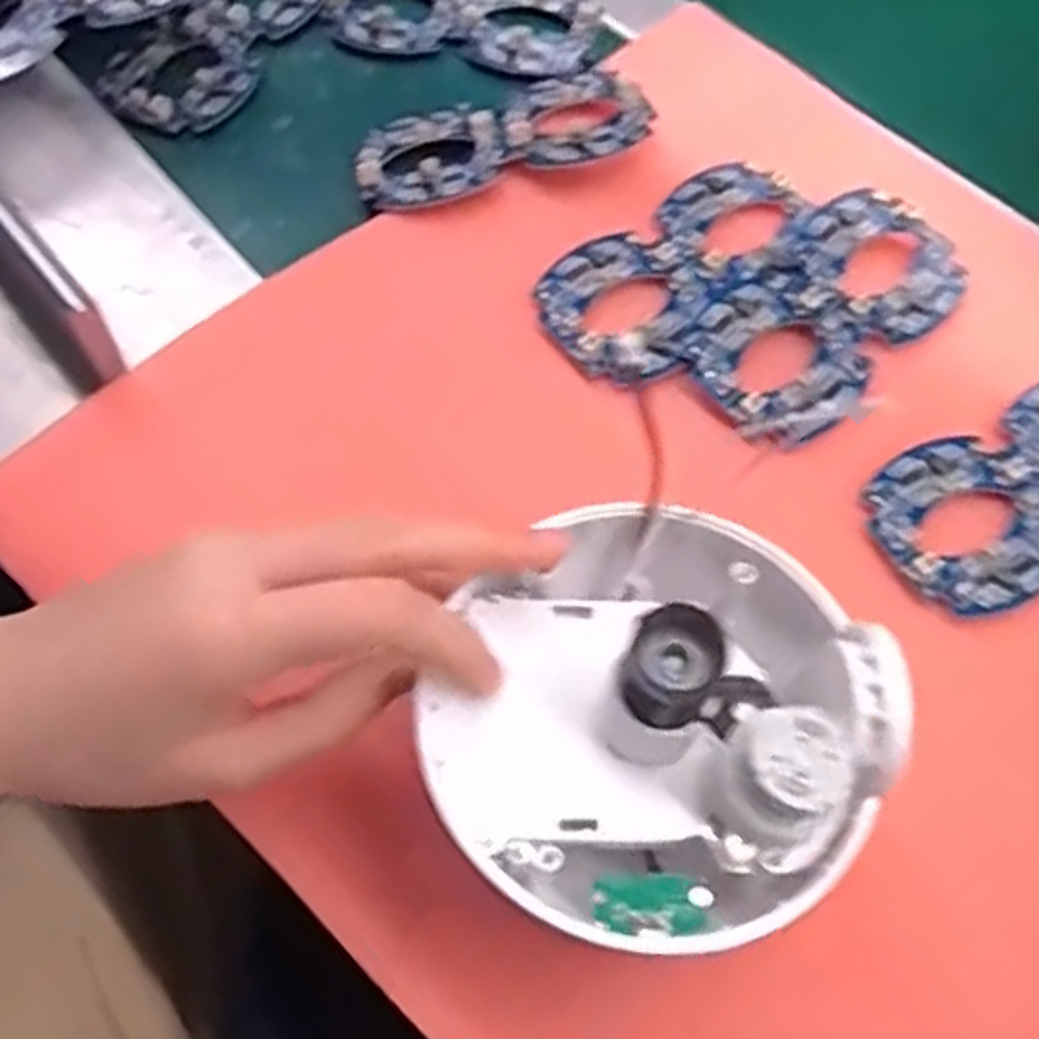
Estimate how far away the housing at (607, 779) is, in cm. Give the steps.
Edge pixels: (413, 729), (912, 729)
True size ≈ 12.7 cm
Apparent size = 912 - 413 = 499 px
Focal length ≈ 1090 px
Distance from the camera = focal length · true size / apparent size = 1090 · 12.7 / 499 = 27.7 cm
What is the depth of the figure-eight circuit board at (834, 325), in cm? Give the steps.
Edge pixels: (718, 408), (915, 214)
True size ≈ 10.9 cm
Apparent size = √((915 - 718)² + (408 - 214)²) = 276 px
Distance from the camera = focal length · true size / apparent size = 1090 · 10.9 / 276 = 43.0 cm
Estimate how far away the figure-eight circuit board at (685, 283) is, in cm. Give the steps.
Edge pixels: (763, 172), (572, 363)
True size ≈ 10.8 cm
Apparent size = √((763 - 572)² + (363 - 172)²) = 270 px
Distance from the camera = focal length · true size / apparent size = 1090 · 10.8 / 270 = 43.6 cm
